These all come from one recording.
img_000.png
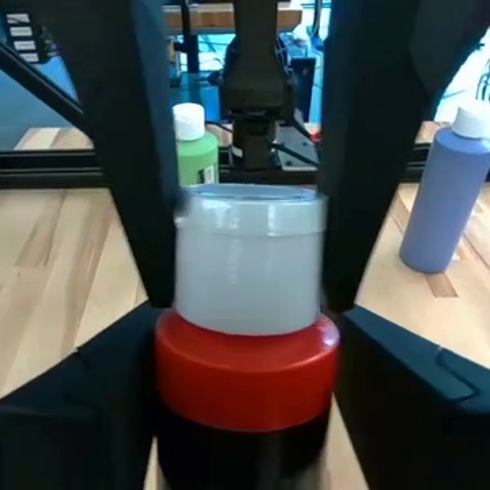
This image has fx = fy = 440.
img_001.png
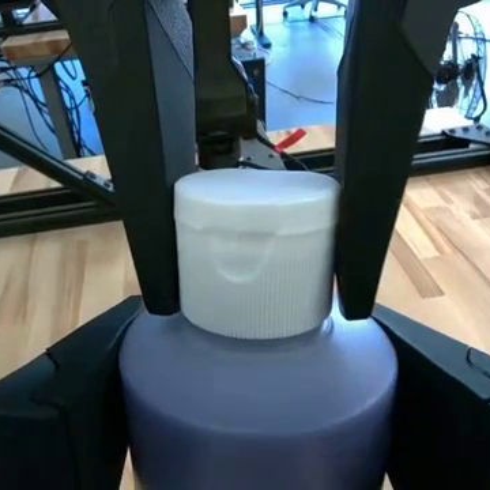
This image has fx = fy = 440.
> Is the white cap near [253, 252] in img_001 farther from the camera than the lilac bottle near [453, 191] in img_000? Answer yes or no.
No
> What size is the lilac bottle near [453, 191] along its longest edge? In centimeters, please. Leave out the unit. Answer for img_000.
16.2
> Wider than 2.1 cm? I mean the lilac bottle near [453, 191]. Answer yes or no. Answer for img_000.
Yes
